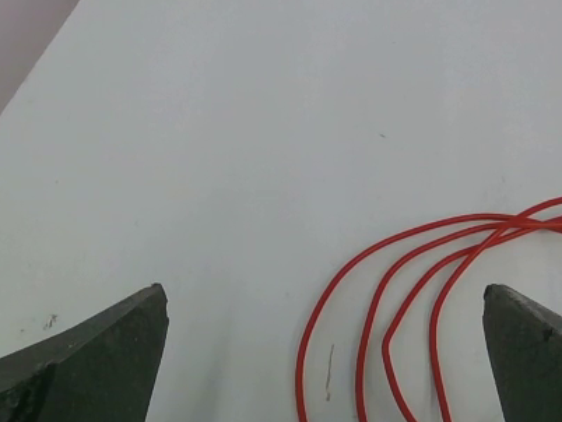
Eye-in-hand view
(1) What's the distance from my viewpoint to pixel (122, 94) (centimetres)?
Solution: Close to 38.0 centimetres.
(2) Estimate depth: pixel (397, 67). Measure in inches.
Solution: Estimated at 14.1 inches.
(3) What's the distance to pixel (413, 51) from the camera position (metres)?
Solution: About 0.366 metres.
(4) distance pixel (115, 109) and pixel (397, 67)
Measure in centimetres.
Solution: They're about 18.7 centimetres apart.
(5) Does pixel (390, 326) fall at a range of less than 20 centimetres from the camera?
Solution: No
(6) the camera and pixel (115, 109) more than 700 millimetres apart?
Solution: No
